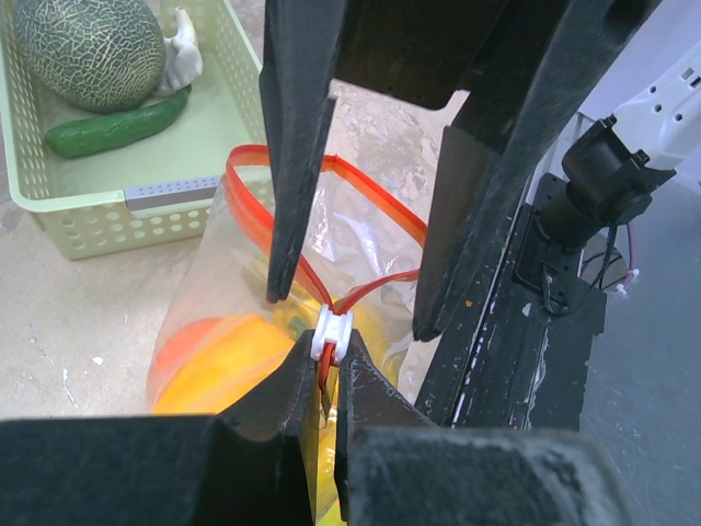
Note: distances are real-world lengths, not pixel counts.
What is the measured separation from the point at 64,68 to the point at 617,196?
504 mm

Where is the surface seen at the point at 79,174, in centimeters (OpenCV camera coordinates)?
(-25.4, -8.4, 38.7)

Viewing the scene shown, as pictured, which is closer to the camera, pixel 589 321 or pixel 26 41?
pixel 26 41

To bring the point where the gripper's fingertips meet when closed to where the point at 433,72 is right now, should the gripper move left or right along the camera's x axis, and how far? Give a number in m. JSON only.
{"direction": "right", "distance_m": 0.032}

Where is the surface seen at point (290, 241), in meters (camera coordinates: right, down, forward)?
(-0.015, -0.006, 0.099)

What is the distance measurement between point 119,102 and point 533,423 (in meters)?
0.478

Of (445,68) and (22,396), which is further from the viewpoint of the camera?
(22,396)

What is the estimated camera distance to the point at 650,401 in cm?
41.9

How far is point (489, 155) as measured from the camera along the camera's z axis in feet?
0.309

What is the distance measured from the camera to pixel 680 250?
22.13 inches

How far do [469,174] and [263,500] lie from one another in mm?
82

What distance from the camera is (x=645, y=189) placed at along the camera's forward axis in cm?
39.6

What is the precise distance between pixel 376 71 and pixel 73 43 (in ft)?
1.108

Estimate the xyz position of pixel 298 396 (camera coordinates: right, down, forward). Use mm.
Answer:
(-12, 27, 90)

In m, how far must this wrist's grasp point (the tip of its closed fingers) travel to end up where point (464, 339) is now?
0.290

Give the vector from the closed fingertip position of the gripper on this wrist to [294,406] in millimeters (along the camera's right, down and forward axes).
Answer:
(-4, 3, -64)

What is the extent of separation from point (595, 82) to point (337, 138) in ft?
1.460

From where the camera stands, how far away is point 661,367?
0.446 metres

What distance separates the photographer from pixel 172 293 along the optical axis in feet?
1.171

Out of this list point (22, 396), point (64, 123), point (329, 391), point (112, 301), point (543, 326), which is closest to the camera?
point (329, 391)

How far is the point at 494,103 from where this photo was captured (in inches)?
3.95

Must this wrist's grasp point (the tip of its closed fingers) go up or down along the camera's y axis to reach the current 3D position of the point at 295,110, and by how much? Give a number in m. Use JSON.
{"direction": "up", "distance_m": 0.057}

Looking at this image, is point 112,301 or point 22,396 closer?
point 22,396

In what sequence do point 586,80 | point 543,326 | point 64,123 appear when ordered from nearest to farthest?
point 586,80 < point 64,123 < point 543,326

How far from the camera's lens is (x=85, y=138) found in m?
0.383

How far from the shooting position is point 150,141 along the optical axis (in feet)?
1.402
